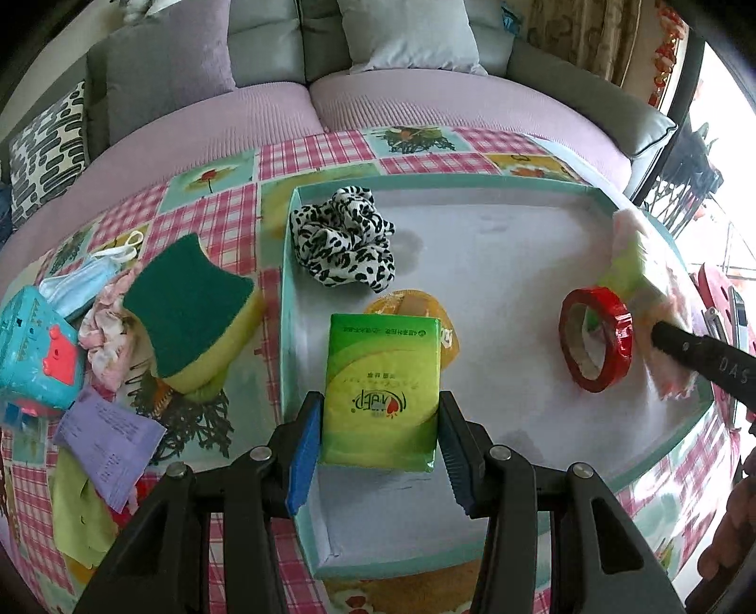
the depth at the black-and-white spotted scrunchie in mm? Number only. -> 153
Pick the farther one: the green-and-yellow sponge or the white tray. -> white tray
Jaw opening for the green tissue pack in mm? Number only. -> 45
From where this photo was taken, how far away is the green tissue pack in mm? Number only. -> 109
